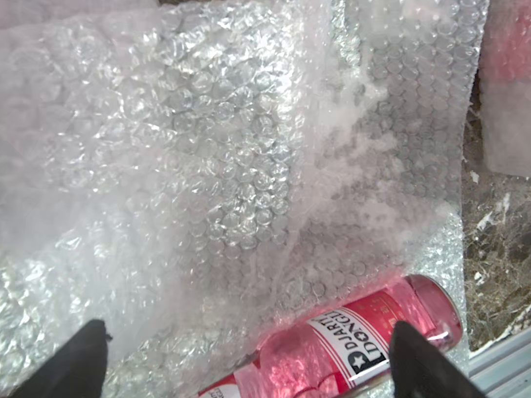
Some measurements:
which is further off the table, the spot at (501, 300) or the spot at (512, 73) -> the spot at (512, 73)
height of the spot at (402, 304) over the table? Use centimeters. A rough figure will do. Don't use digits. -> five centimetres
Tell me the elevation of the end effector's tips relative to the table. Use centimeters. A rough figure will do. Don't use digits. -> thirteen centimetres
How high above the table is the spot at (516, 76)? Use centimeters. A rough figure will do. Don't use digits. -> three centimetres
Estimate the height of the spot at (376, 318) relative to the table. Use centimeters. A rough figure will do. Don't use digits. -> five centimetres
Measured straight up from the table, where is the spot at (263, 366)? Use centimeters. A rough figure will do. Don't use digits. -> four centimetres
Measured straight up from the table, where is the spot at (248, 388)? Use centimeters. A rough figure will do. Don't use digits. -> four centimetres
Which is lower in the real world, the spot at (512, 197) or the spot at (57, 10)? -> the spot at (512, 197)
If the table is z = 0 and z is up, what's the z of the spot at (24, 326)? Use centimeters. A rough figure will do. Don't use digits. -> six centimetres
